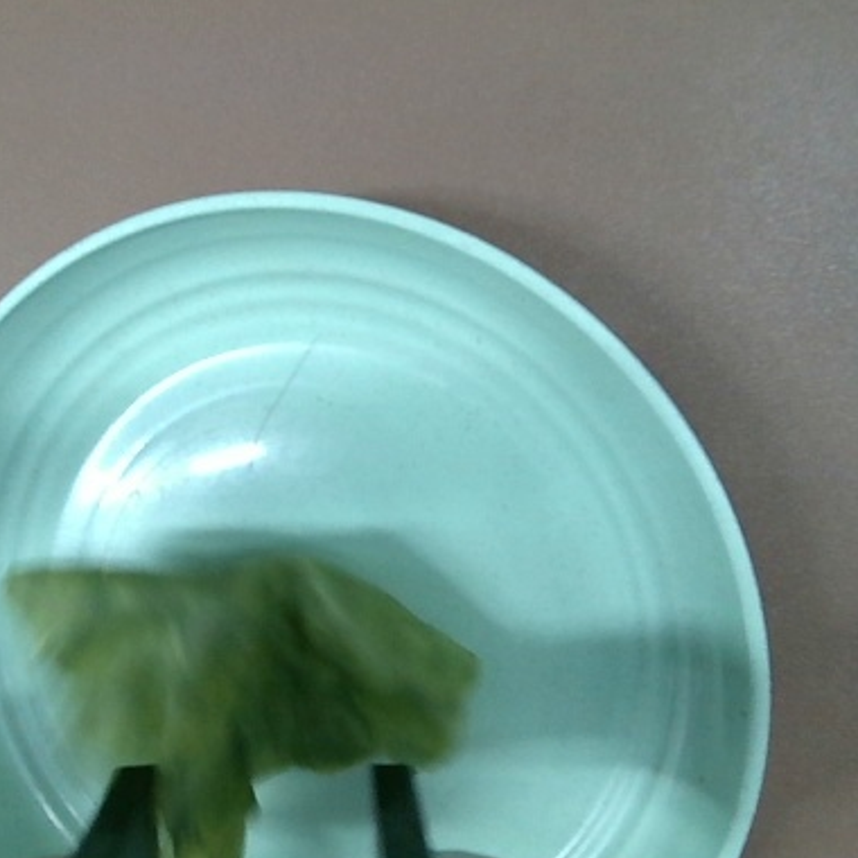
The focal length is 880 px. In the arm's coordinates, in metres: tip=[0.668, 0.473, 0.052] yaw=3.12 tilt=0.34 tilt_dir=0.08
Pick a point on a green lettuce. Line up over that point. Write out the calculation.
Green lettuce: pixel (249, 667)
Spot straight below the gripper: (303, 757)
Offset right in the picture ≈ -0.009 m
Offset up in the picture ≈ 0.020 m
Picture right, in the arm's axes = (cos(yaw), sin(yaw)) = (cos(3.12), sin(3.12)) = (-1.000, 0.022)
Picture up, in the arm's axes = (-sin(yaw), cos(yaw)) = (-0.022, -1.000)
Move = offset right · picture right + offset up · picture up = -0.009 · (-1.000, 0.022) + 0.020 · (-0.022, -1.000) = (0.009, -0.020) m
Target = tip + move = (0.668, 0.473) + (0.009, -0.020) = (0.677, 0.453) m
Length of the move = √(0.009² + (-0.020)²) = 0.022 m
Already lined up (within 0.02 m)? 0.022 ≥ 0.02, so no
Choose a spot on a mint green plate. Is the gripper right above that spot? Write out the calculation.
Mint green plate: pixel (563, 441)
Spot straight below the gripper: (303, 757)
Offset right in the picture ≈ 0.051 m
Offset up in the picture ≈ 0.066 m
Picture right, in the arm's axes = (cos(yaw), sin(yaw)) = (cos(3.12), sin(3.12)) = (-1.000, 0.022)
Picture up, in the arm's axes = (-sin(yaw), cos(yaw)) = (-0.022, -1.000)
Move = offset right · picture right + offset up · picture up = 0.051 · (-1.000, 0.022) + 0.066 · (-0.022, -1.000) = (-0.052, -0.065) m
Target = tip + move = (0.668, 0.473) + (-0.052, -0.065) = (0.616, 0.408) m
Length of the move = √((-0.052)² + (-0.065)²) = 0.083 m
Lined up (within 0.02 m)? 0.083 ≥ 0.02, so no
